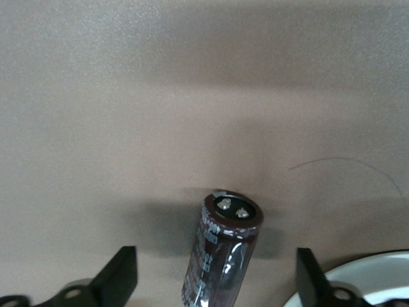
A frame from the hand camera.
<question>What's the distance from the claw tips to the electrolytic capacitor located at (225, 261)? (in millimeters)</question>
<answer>35 millimeters</answer>
